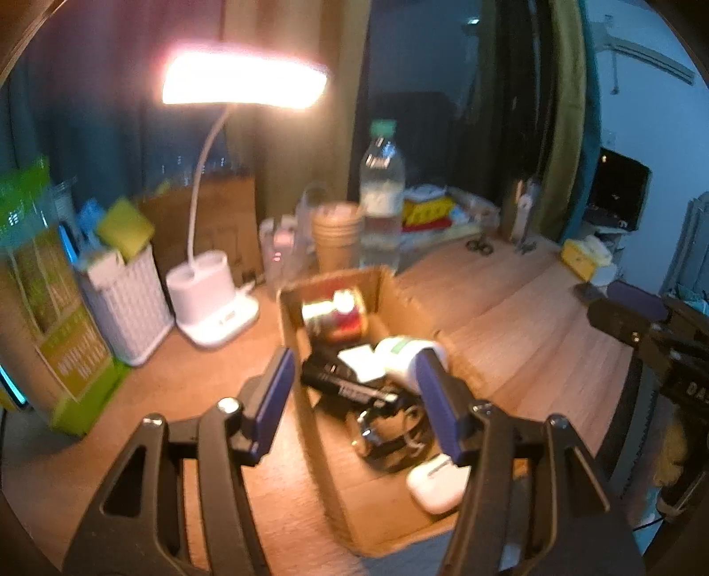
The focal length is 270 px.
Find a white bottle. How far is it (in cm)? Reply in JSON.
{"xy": [382, 178], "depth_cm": 33.9}
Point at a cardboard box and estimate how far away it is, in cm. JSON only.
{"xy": [372, 515], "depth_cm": 14.9}
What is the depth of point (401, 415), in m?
0.197
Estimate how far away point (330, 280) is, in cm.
30.2
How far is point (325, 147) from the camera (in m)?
0.454
